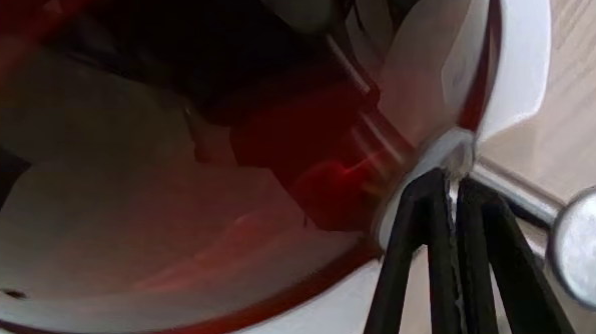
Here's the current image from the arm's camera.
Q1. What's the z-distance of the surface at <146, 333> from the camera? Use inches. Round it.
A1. It's about 5 in away.

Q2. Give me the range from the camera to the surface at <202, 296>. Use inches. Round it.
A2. Close to 5 in.

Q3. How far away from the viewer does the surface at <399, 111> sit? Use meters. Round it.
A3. Close to 0.12 m.

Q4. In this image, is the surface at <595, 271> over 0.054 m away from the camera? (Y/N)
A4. Y

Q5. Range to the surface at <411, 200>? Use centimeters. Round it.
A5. About 12 cm.

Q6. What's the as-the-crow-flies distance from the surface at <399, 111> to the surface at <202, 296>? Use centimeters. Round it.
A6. About 5 cm apart.

